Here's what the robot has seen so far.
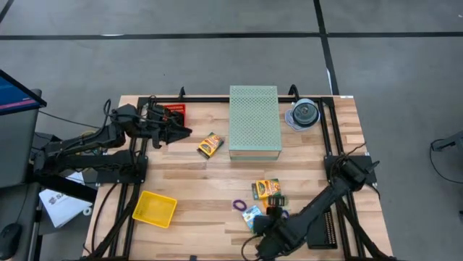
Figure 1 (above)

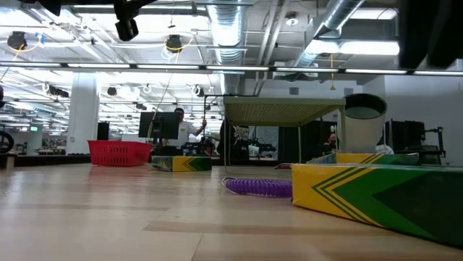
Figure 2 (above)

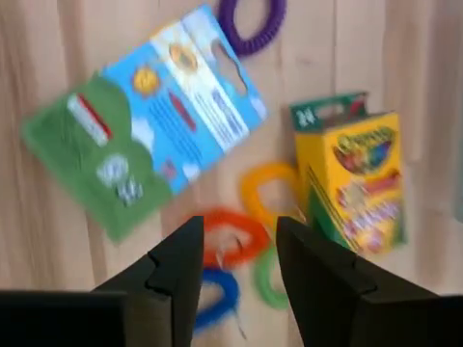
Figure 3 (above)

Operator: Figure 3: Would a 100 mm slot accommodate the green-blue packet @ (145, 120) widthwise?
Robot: Yes
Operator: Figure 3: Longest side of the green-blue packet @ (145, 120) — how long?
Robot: About 113 mm
